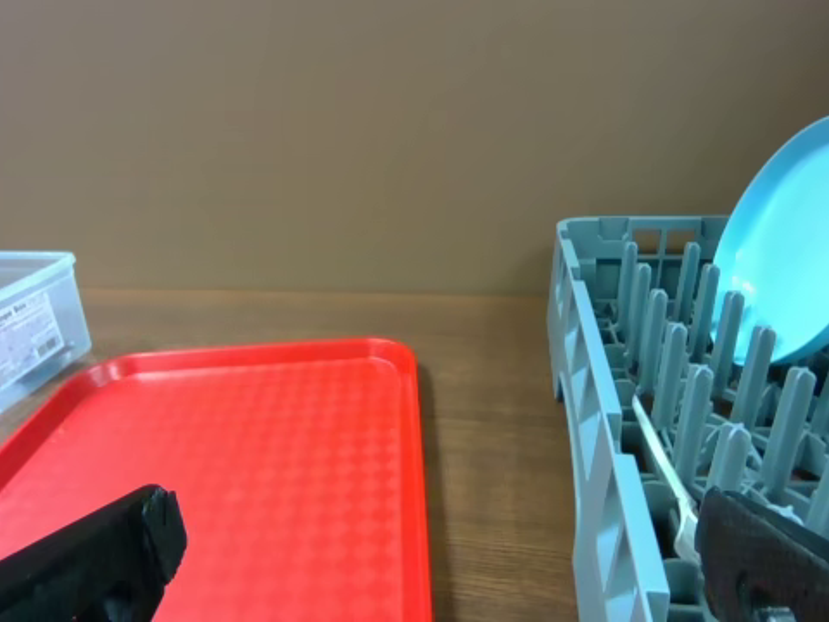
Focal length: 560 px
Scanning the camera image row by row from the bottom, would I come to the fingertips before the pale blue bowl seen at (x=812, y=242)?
yes
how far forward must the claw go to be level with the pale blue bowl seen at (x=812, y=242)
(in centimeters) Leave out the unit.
31.5
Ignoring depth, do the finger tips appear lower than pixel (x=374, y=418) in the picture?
yes
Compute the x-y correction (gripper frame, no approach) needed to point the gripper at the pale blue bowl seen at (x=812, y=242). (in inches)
10.5 to the right, 2.0 down
